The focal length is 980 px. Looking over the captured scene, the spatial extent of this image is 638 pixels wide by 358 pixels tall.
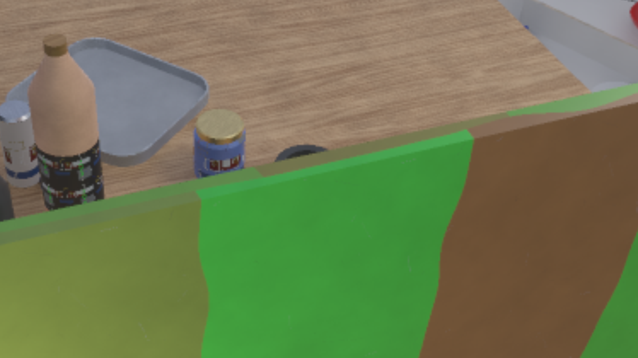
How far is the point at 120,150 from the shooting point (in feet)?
5.091

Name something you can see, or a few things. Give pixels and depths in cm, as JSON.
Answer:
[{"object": "tray", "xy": [133, 98], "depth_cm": 165.8}]

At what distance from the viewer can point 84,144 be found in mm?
1303

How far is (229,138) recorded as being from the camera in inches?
57.10

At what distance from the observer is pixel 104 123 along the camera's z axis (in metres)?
1.600

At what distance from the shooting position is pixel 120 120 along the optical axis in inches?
63.40

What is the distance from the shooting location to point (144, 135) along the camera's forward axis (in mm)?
1585
